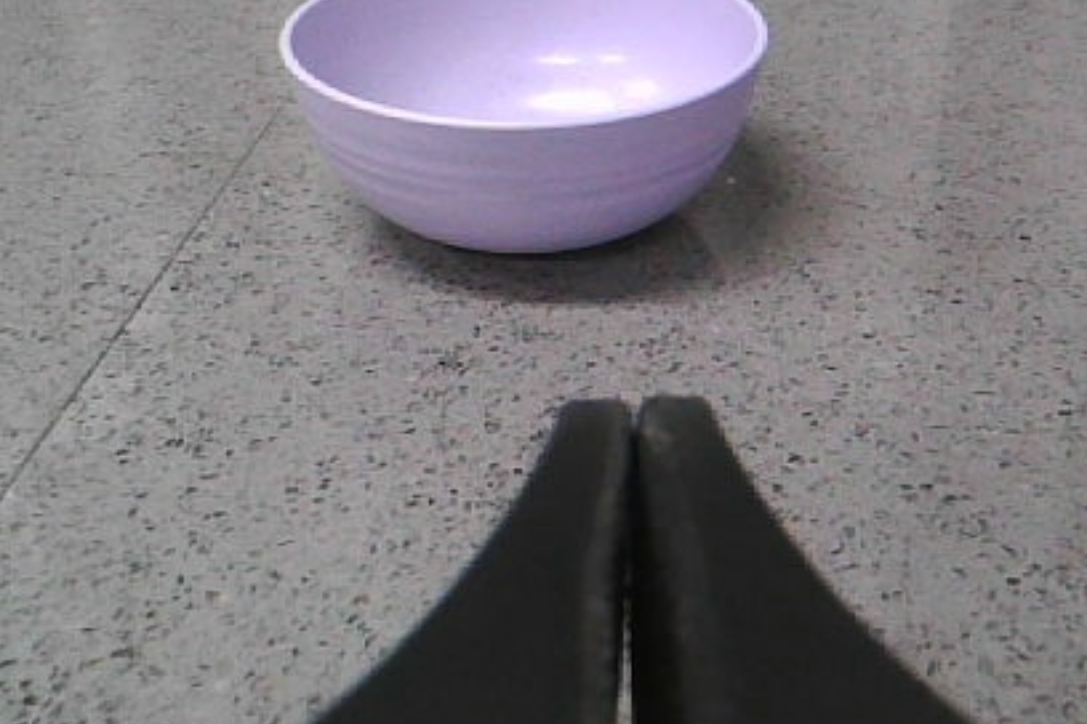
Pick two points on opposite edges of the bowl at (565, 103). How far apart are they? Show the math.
True span ≈ 11.3 cm
Opposite edges: (302, 103), (747, 103)
Span in the image = 747 - 302 = 445 px
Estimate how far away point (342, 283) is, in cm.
35.7
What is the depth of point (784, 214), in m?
0.39
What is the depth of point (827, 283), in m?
0.36
